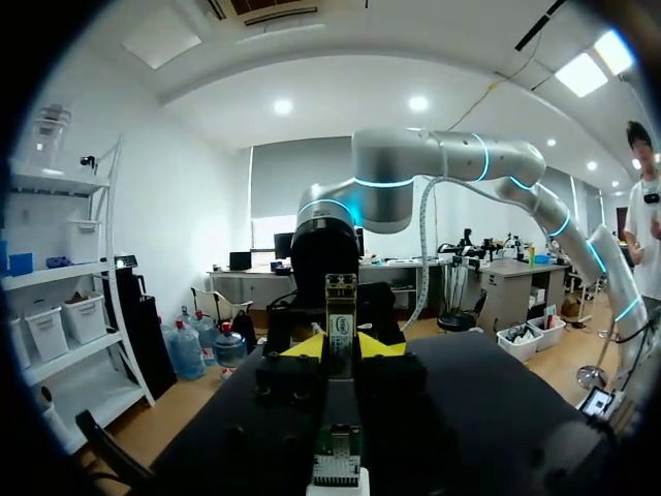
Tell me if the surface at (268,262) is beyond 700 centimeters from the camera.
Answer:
No.
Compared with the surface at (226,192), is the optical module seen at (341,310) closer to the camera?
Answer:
Yes.
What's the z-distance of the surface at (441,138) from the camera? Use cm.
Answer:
About 29.5 centimeters.
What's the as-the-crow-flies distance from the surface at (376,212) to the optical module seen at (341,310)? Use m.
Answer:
About 0.260 meters.
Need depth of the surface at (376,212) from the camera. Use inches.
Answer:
About 13.2 inches.
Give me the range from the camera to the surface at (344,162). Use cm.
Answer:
About 285.8 centimeters.
